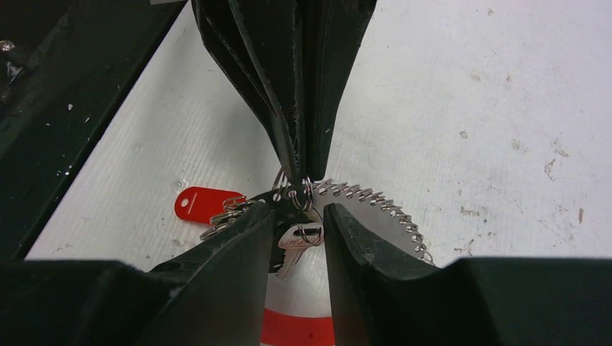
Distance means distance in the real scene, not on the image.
Estimate the distance that separates pixel (63, 59) and pixel (44, 182).
Answer:
~8.6 centimetres
how far away is pixel (63, 59) from the camera in this shot
Answer:
~21.1 centimetres
Please verify whether the lens is less than 40 centimetres from pixel (320, 263). True or false?
Answer:
true
